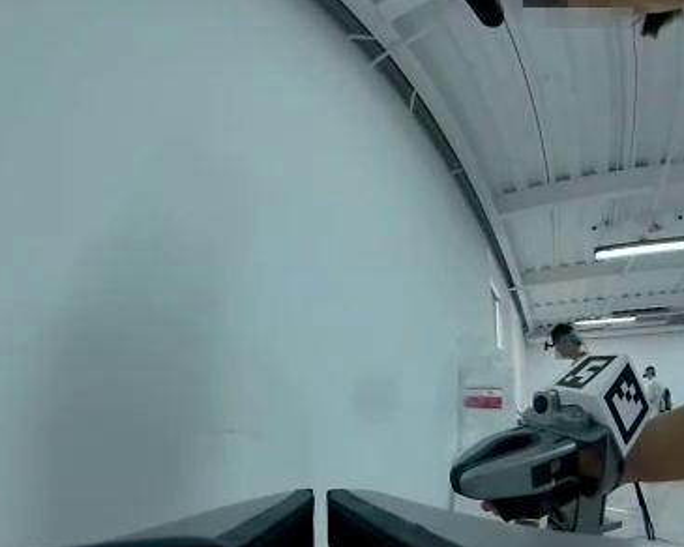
Question: The point at (276,109) — depth (inches)? Leave out the unit.
Answer: 27.5

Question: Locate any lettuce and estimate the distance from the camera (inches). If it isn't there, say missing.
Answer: missing

